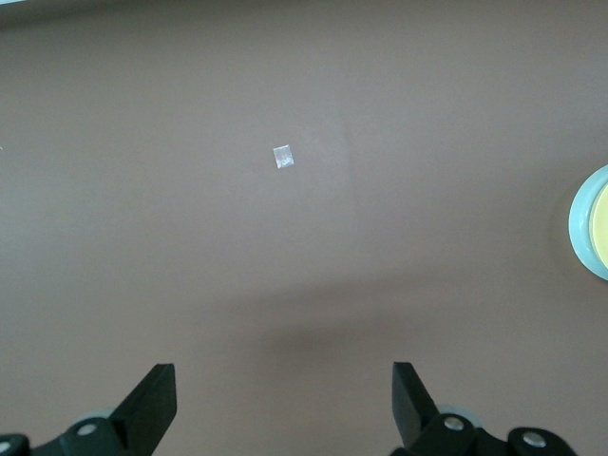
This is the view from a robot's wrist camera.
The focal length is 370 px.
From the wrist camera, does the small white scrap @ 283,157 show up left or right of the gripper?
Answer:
The small white scrap @ 283,157? left.
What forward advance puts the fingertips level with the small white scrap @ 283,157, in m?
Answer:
Roughly 0.385 metres.
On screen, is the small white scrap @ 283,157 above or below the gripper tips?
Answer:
The small white scrap @ 283,157 appears above the gripper tips in the frame.
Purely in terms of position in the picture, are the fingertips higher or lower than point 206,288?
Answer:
The fingertips are lower in the picture.
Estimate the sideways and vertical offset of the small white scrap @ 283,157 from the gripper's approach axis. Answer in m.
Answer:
It's 0.024 metres left and 0.138 metres up in the gripper's frame.
